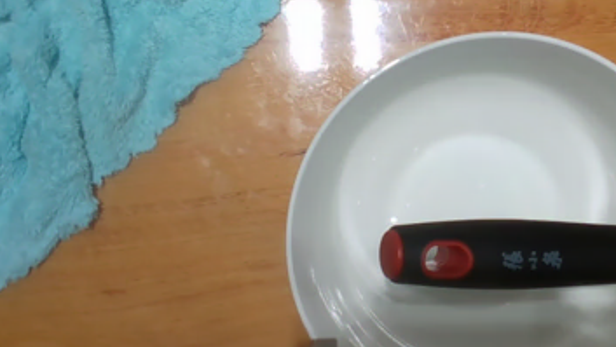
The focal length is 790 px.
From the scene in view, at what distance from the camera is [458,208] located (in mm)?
412

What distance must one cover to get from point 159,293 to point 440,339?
6.04 inches

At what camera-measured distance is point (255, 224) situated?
43.2 centimetres

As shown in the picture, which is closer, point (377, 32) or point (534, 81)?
point (534, 81)

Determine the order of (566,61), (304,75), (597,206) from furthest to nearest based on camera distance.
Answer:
(304,75) > (597,206) > (566,61)

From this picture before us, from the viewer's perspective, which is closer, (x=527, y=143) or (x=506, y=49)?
(x=506, y=49)

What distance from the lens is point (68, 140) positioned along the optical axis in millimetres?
424

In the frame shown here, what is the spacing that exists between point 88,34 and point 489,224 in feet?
0.80

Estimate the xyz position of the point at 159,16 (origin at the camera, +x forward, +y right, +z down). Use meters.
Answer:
(0.425, -0.078, -0.083)

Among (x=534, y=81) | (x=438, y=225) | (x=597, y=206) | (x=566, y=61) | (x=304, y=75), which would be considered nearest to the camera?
(x=438, y=225)

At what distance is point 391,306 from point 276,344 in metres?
0.07

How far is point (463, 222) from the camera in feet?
0.91

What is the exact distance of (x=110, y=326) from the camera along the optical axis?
1.446ft

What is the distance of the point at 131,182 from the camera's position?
436 mm

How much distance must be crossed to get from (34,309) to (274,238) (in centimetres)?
13.6

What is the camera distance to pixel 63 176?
0.42m

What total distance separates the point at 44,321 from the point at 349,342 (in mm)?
175

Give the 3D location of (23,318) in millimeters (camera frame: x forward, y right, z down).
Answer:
(444, -153, 78)

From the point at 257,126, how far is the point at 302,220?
88 mm

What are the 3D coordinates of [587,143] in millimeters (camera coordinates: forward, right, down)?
(393, 142, -15)

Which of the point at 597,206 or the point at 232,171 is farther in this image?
the point at 232,171

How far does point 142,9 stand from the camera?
425 mm

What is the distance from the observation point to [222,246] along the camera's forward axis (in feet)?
1.42
